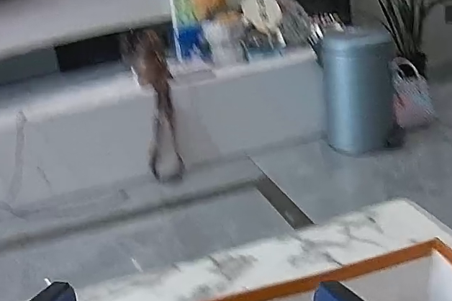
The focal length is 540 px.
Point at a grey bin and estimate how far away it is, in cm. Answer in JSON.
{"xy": [354, 54], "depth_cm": 161.8}
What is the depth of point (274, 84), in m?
1.812
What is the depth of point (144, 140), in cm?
176.5
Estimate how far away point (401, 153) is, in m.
1.699
